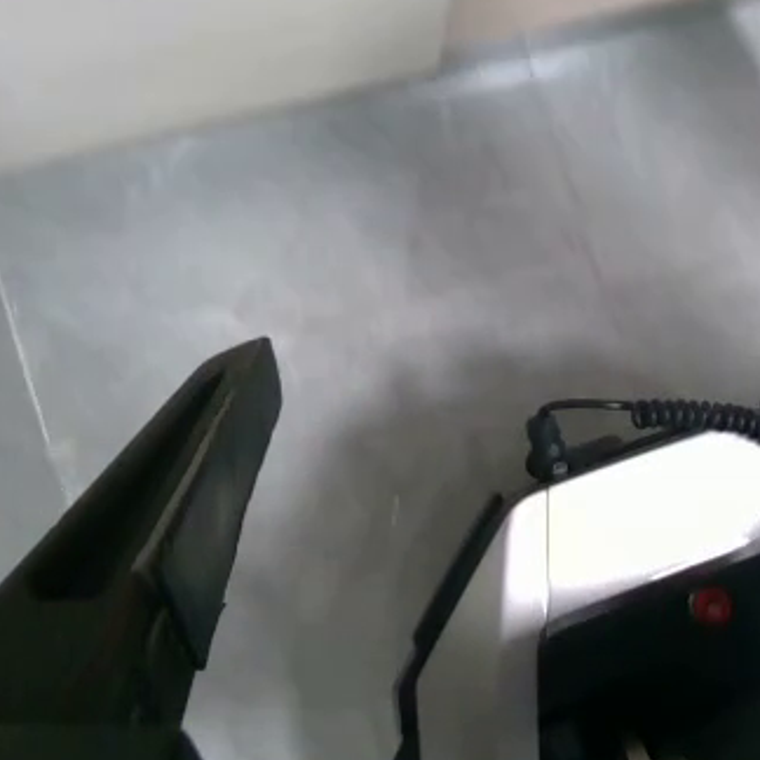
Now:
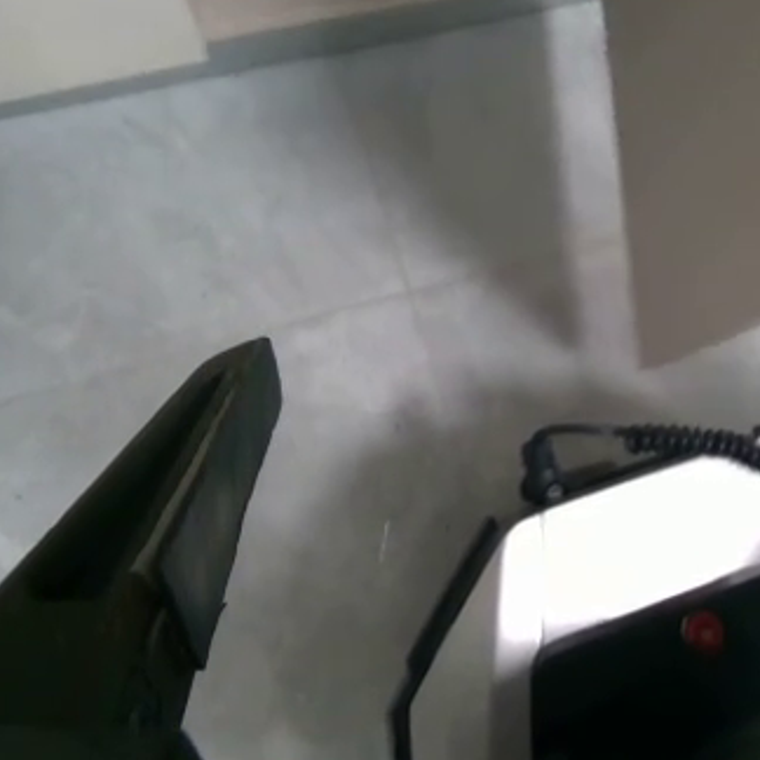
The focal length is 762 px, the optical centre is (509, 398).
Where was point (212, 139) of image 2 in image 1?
[414, 140]
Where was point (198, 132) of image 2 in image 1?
[400, 133]
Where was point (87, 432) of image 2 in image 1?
[312, 431]
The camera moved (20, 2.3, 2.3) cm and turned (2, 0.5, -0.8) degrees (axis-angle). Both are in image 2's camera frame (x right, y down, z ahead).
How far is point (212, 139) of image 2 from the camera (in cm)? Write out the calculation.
Match in image 1: (414, 140)
Lens distortion: small
Corrected for the turn = (414, 140) rotated by (-2, -0.5, 0.8) degrees = (412, 168)
Parallax in x = 412 - 212 = 200 px
Pixels from centre = 412 - 509 = -97 px
Depth = (focal length · move right - pixels from centre · move ahead) / parallax = (762 · 20 - (-97) · 2.3) / 200 = (15240 - (-223.1)) / 200 = 15463.1 / 200 = 77.3 cm
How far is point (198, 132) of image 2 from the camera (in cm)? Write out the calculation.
Match in image 1: (400, 133)
Lens distortion: small
Corrected for the turn = (400, 133) rotated by (-2, -0.5, 0.8) degrees = (398, 161)
Parallax in x = 398 - 198 = 200 px
Pixels from centre = 398 - 509 = -111 px
Depth = (focal length · move right - pixels from centre · move ahead) / parallax = (762 · 20 - (-111) · 2.3) / 200 = (15240 - (-255.3)) / 200 = 15495.3 / 200 = 77.5 cm
